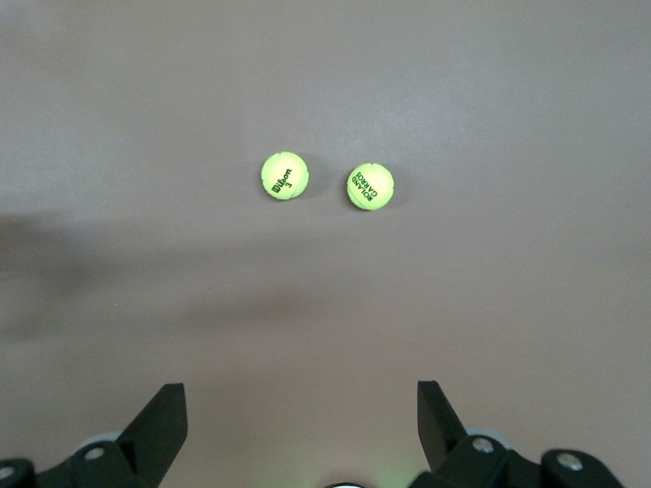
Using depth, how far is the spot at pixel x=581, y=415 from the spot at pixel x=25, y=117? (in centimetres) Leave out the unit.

103.2

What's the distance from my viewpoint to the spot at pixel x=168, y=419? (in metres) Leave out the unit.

0.133

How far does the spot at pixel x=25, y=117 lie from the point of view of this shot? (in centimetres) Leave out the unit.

59.1

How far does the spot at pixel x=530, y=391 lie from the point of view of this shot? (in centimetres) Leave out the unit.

67.5

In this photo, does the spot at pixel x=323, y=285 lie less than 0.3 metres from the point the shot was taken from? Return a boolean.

false

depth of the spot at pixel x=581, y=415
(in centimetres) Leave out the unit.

68.3

